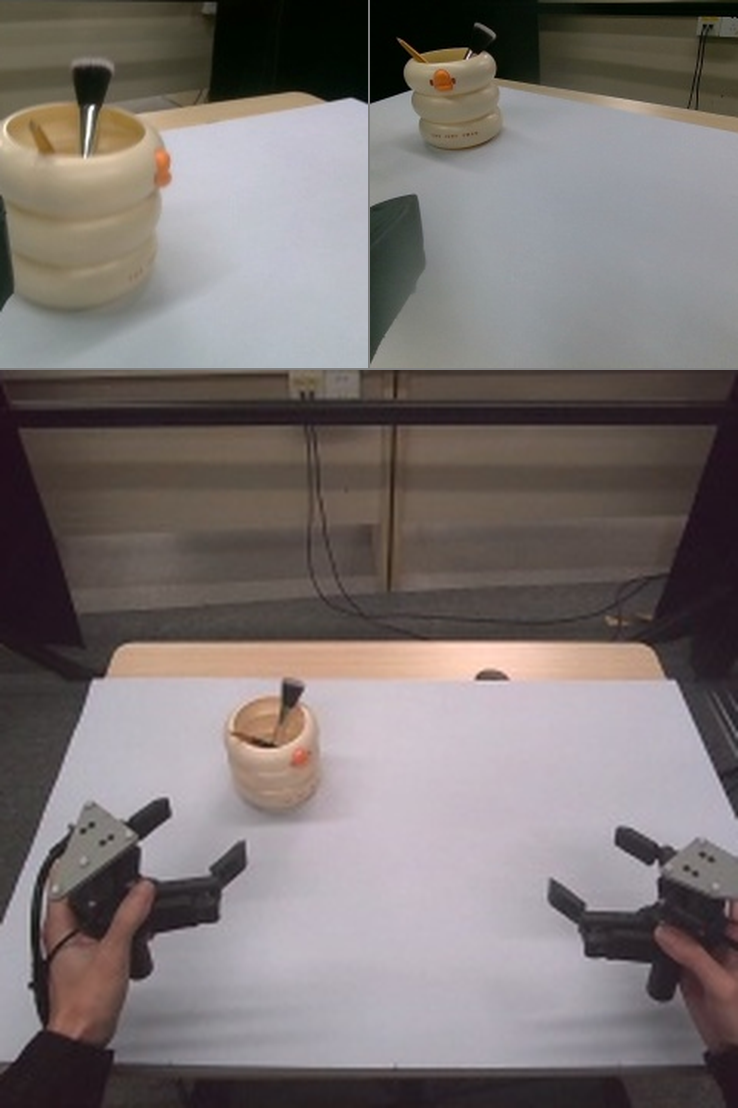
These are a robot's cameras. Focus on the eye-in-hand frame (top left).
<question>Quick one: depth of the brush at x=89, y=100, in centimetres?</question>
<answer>The z-distance from the camera to the brush at x=89, y=100 is 26.5 centimetres.</answer>
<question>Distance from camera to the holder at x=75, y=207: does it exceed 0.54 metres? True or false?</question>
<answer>False.</answer>
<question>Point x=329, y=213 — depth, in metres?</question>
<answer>The estimated depth of point x=329, y=213 from the camera is 0.388 metres.</answer>
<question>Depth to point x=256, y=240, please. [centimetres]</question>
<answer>The z-distance from the camera to point x=256, y=240 is 33.8 centimetres.</answer>
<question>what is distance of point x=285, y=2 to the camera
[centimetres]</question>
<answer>Point x=285, y=2 is at a depth of 148.2 centimetres.</answer>
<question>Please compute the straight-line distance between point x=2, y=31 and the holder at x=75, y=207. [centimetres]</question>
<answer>The estimated distance from the holder at x=75, y=207 to point x=2, y=31 is 138.8 centimetres.</answer>
